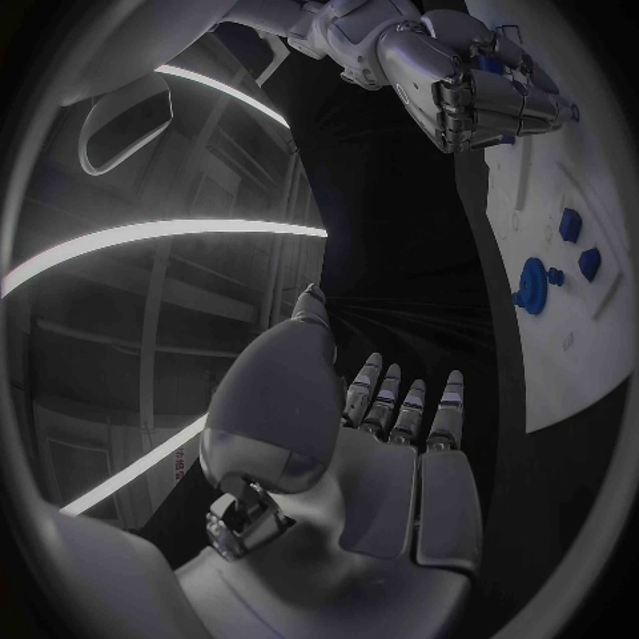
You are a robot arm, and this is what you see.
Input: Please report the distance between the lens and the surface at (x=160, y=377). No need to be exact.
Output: Its depth is about 170 cm.
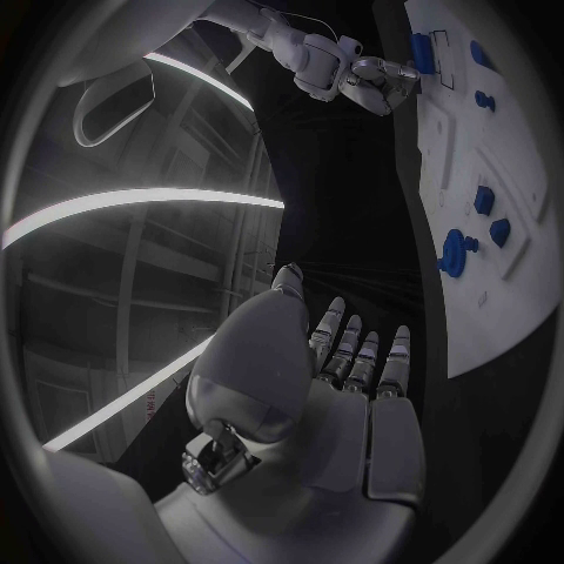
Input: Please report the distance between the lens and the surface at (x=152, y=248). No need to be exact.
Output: Its depth is about 151 cm.
